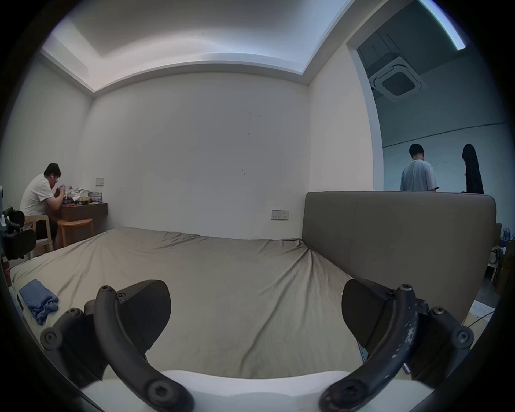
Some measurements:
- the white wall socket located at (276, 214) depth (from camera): 1488 mm.
